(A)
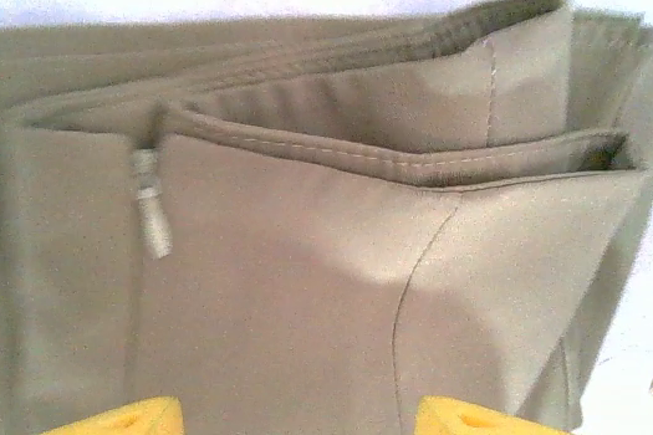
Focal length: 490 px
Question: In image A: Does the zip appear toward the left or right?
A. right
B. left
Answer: B

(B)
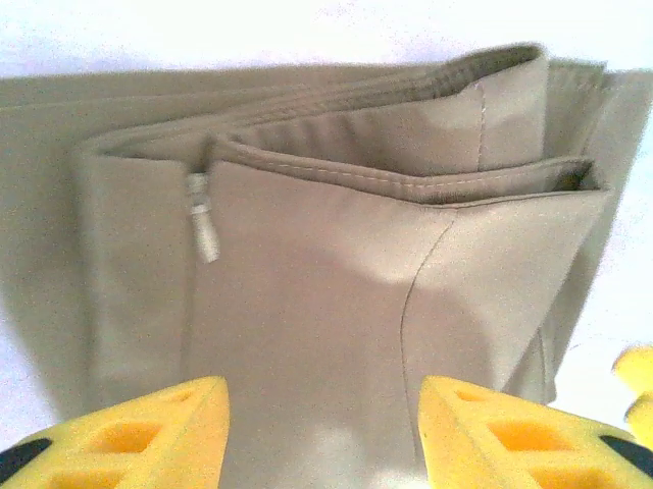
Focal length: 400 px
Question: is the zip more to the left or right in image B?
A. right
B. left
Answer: B

